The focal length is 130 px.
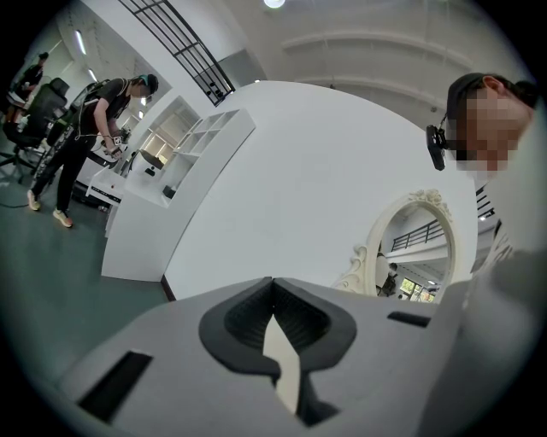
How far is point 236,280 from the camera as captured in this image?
0.692m

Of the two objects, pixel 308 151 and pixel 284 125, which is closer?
pixel 308 151

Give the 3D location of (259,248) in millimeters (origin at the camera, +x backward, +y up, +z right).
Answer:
(-713, -187, -74)

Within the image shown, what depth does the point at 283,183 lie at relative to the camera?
0.814 m

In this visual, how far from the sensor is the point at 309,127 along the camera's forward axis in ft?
3.046

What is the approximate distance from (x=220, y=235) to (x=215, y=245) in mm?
73

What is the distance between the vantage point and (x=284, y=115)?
113.1 centimetres

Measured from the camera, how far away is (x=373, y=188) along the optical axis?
586 millimetres

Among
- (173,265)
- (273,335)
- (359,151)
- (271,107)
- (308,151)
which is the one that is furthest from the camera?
(271,107)

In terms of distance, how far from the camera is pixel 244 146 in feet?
3.773

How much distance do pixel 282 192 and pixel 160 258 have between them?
1.200 meters

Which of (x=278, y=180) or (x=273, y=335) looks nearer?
(x=273, y=335)

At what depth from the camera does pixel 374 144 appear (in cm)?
66.2

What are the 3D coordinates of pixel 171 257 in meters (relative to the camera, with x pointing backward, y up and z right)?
(-0.990, -0.389, -0.944)

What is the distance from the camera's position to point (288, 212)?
2.388 ft

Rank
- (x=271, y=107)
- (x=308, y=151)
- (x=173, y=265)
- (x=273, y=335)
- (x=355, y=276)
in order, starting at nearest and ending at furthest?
(x=273, y=335) → (x=355, y=276) → (x=308, y=151) → (x=173, y=265) → (x=271, y=107)

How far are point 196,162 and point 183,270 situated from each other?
884mm

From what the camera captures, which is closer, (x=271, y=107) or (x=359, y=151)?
(x=359, y=151)

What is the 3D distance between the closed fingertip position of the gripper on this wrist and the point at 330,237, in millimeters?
558

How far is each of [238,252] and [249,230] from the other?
0.156 m

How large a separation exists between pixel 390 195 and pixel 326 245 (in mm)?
439

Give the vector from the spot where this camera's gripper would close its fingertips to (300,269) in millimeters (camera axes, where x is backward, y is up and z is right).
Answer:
(-482, -208, 128)

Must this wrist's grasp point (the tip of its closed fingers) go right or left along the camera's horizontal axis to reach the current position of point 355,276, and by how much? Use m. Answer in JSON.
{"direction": "right", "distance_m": 0.349}

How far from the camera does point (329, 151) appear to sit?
77.2 cm

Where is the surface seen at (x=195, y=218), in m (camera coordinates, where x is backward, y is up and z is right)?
(-1.035, -0.019, -0.680)

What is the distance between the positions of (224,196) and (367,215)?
3.179ft

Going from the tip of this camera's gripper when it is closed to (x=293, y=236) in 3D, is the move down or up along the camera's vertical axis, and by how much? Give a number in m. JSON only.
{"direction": "down", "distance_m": 0.057}
